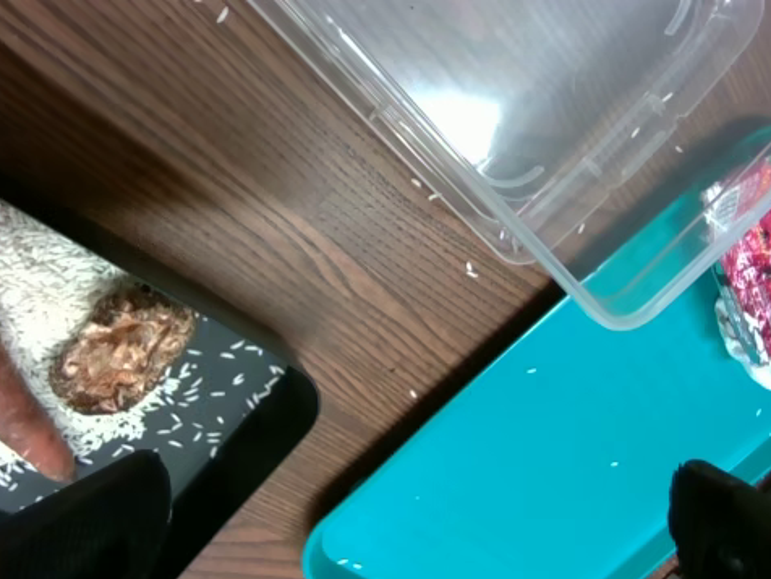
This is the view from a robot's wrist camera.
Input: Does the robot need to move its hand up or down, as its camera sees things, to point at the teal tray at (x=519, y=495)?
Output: down
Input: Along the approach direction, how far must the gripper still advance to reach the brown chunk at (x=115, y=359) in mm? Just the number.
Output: 112
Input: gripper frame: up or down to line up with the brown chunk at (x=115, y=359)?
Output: down
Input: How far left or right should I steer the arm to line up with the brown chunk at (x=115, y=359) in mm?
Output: left 126
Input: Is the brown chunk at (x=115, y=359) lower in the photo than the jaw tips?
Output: no
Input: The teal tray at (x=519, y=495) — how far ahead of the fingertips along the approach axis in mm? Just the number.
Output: 204
